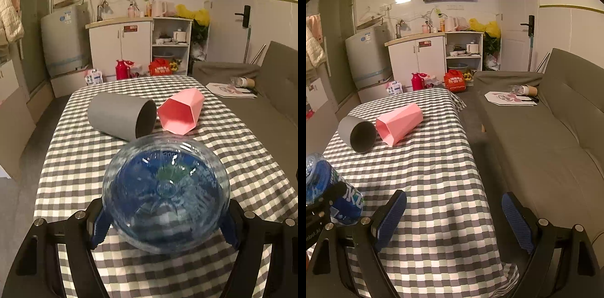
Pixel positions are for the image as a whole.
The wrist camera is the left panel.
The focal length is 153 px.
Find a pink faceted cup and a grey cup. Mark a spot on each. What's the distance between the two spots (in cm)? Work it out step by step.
Pink faceted cup: at (182, 113), depth ≈ 25.7 cm
Grey cup: at (118, 116), depth ≈ 20.8 cm
Difference in the image plane ≈ 9.8 cm
Depth difference = 25.7 - 20.8 = 4.9 cm
Straight-line distance = √(difference in the image plane² + depth difference²) = √(9.8² + 4.9²) = 11.0 cm
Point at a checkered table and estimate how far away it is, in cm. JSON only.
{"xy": [75, 158], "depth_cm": 21.7}
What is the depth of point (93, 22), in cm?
131.9
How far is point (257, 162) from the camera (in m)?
0.220
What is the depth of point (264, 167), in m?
0.212
